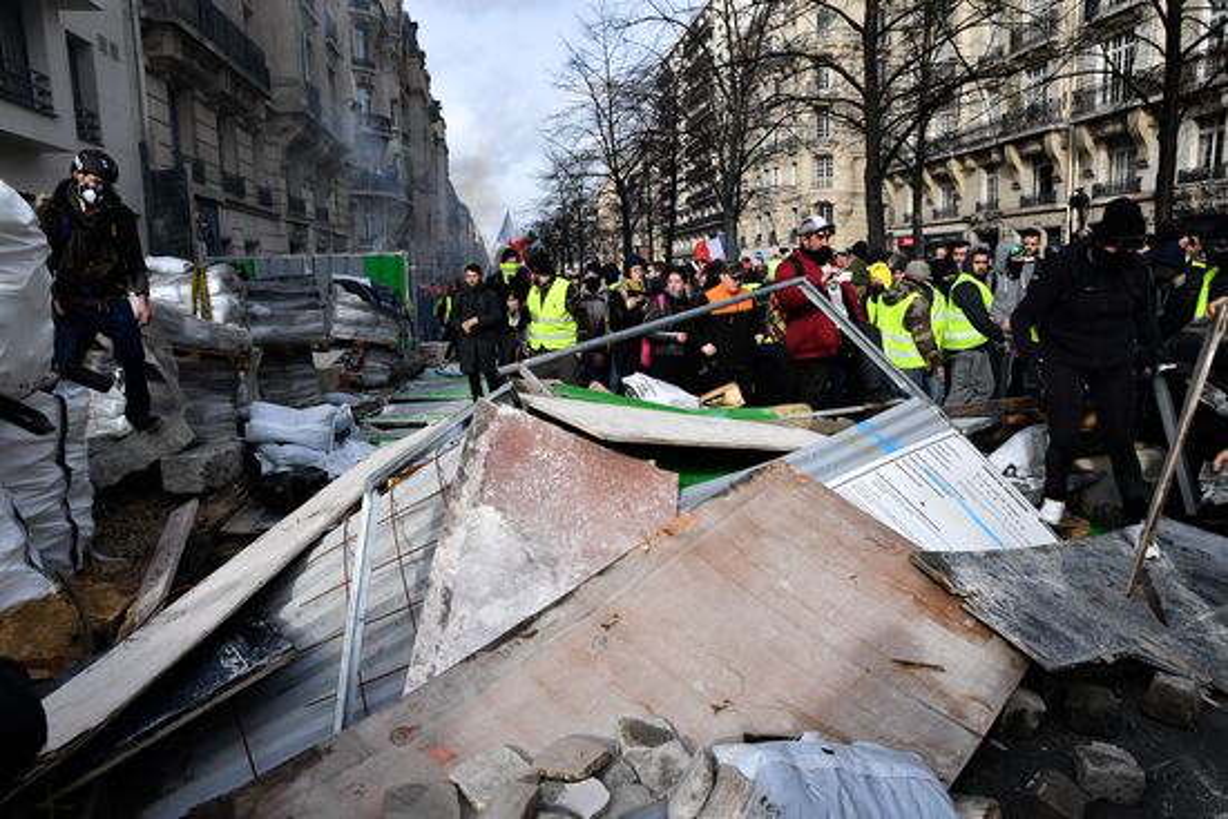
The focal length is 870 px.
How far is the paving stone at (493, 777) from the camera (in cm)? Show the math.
Edge pixels: (462, 796), (525, 750)
Physical size ~ 17.6 cm
Apparent size = sqrt((525 - 462)**2 + (796 - 750)**2) = 78 px
Depth = focal length * physical size / apparent size = 870 * 17.6 / 78 = 196.3 cm
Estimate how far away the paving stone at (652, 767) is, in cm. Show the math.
Edge pixels: (622, 757), (691, 757)
Physical size ~ 16.0 cm
Apparent size = 691 - 622 = 69 px
Depth = focal length * physical size / apparent size = 870 * 16.0 / 69 = 201.7 cm
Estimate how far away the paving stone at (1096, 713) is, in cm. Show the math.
Edge pixels: (1064, 710), (1122, 710)
Physical size ~ 17.2 cm
Apparent size = 1122 - 1064 = 58 px
Depth = focal length * physical size / apparent size = 870 * 17.2 / 58 = 258.0 cm
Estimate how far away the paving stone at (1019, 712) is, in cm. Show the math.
Edge pixels: (1034, 691), (1009, 737)
Physical size ~ 15.2 cm
Apparent size = sqrt((1034 - 1009)**2 + (737 - 691)**2) = 52 px
Depth = focal length * physical size / apparent size = 870 * 15.2 / 52 = 254.3 cm
